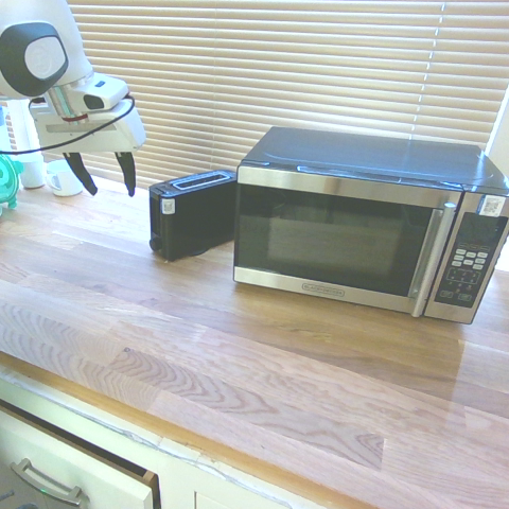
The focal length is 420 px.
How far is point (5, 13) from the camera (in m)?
0.524
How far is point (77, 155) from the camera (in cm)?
75.0
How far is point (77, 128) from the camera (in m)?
0.695
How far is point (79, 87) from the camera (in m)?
0.627
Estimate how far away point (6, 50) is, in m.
0.507
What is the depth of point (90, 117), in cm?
67.0
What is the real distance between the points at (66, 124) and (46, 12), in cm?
17.9
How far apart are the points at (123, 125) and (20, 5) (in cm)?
19.8
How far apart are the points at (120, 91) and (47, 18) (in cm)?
13.1
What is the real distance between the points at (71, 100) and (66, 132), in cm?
8.7
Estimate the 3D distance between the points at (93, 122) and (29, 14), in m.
0.175
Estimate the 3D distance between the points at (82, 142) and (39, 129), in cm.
8.0
